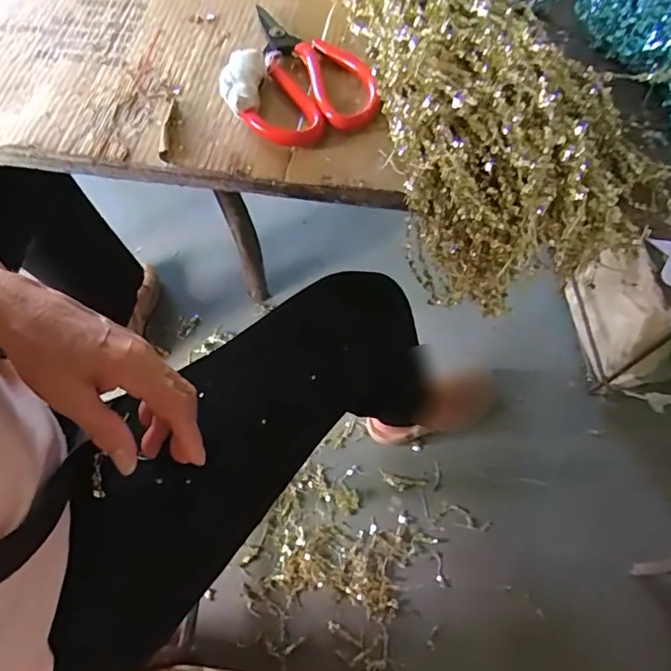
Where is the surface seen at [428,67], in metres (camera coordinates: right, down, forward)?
(0.063, -0.183, 0.366)

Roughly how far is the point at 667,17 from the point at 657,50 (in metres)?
0.02

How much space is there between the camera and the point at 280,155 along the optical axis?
411 mm

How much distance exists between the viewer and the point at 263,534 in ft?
2.73

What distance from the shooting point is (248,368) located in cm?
49.1

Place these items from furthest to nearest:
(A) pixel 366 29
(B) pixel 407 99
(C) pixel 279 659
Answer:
(C) pixel 279 659, (A) pixel 366 29, (B) pixel 407 99

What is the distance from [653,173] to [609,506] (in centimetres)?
64.7

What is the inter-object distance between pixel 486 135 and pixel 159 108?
0.870 feet

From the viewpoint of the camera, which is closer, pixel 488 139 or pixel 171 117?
pixel 488 139

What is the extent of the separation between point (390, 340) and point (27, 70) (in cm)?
40.5

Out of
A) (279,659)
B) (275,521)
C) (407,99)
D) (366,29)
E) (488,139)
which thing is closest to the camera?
(488,139)

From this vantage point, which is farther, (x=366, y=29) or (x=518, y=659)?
(x=518, y=659)

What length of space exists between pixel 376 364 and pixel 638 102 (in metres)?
0.31

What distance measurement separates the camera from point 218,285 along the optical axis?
0.99 m

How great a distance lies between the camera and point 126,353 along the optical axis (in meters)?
0.31

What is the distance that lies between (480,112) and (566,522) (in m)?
0.72

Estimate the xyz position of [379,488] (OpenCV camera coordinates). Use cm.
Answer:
(7.1, 24.8, 87.0)

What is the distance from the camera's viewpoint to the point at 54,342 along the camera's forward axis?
301 millimetres

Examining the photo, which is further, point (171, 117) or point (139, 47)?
point (139, 47)

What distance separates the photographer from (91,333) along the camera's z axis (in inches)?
12.21

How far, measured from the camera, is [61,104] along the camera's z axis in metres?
0.44

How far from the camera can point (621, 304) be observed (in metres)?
0.88

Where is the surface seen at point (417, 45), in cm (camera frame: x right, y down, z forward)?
(5.9, -20.9, 38.5)
